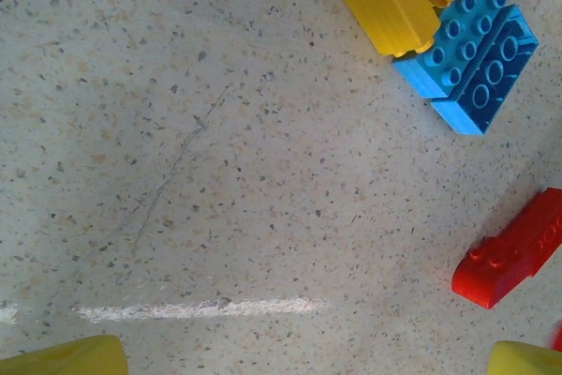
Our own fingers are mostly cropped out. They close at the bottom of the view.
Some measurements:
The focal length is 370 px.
Figure out if the end effector must move up or down in its own image frame to point at the blue lego near (473, 61).
Answer: It has to go up to point at the blue lego near (473, 61).
State whether the blue lego near (473, 61) appears left or right of the gripper.
Answer: My answer: right.
the move, not forward, that aims the claw at the yellow lego near (398, 22)? Give it in inches.
Answer: 1.6 inches right and 3.1 inches up, roughly.
What is the distance that the fingertips are from the long red lego near (517, 247)? Give it in inches.
Answer: It's 8.7 inches.
